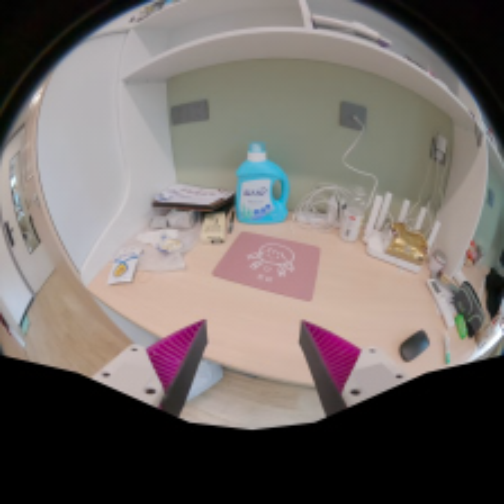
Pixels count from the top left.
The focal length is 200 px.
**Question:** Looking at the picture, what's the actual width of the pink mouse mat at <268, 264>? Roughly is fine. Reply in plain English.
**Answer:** The pink mouse mat at <268, 264> has a width of 10 inches.

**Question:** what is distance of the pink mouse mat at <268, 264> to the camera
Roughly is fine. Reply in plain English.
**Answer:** The camera is separated from the pink mouse mat at <268, 264> by 21 inches.

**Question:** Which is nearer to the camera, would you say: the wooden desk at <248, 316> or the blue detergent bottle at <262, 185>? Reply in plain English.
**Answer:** Of the blue detergent bottle at <262, 185> and the wooden desk at <248, 316>, the one nearer the lens is the wooden desk.

